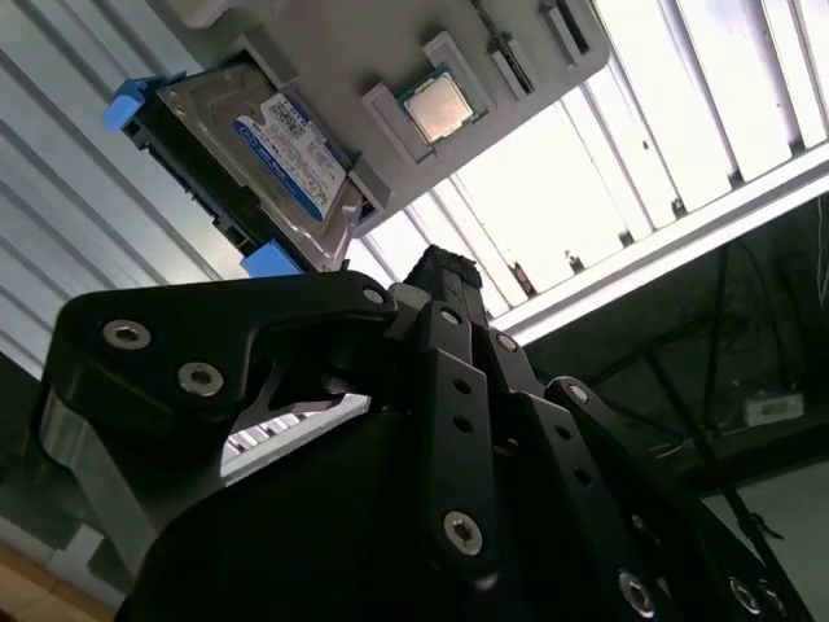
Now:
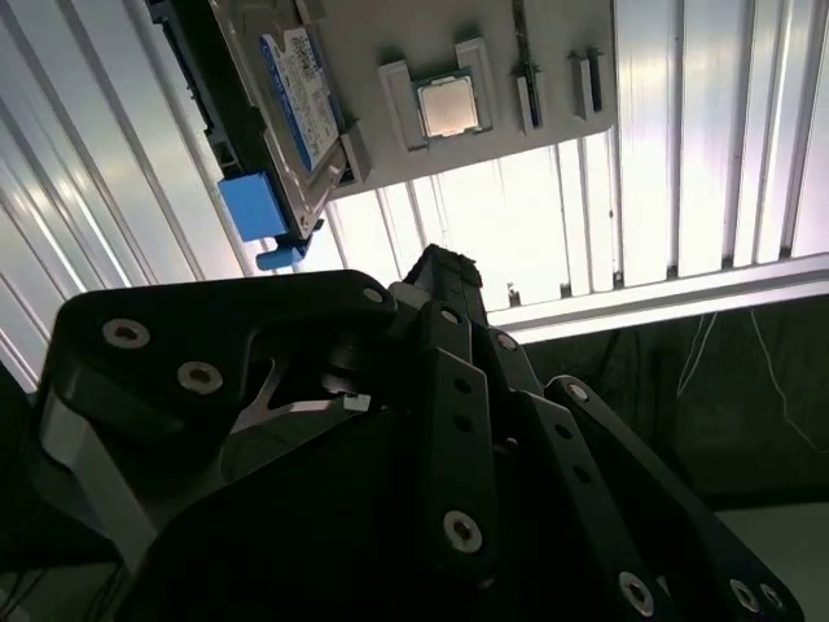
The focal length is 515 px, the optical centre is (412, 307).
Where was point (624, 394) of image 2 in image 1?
[757, 316]
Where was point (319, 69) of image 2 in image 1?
[308, 122]
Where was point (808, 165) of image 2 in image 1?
out of view
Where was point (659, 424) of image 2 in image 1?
[810, 335]
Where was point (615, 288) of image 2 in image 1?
[679, 217]
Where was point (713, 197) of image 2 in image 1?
[751, 85]
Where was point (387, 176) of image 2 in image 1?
[406, 194]
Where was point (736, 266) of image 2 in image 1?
[809, 147]
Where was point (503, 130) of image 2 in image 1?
[499, 108]
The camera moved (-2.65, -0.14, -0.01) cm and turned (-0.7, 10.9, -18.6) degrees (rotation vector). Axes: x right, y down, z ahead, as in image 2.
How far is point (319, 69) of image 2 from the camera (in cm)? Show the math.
Same point in image 1: (308, 122)
Lens distortion: small
Corrected for the turn = (308, 122) rotated by (0.7, -10.9, 18.6) degrees = (273, 65)
Shift in x = 273 - 319 = -46 px
Pixels from centre = 273 - 412 = -139 px
Depth = (focal length * move right - pixels from centre * move ahead) / shift = (515 * (-2.65) - (-139) * (-0.01)) / (-46) = (-1364.75 - 1.39) / (-46) = -1366.14 / (-46) = 29.7 cm
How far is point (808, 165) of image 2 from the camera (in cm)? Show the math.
Same point in image 1: out of view, so can't triangulate
Depth by eye: about 34.2 cm
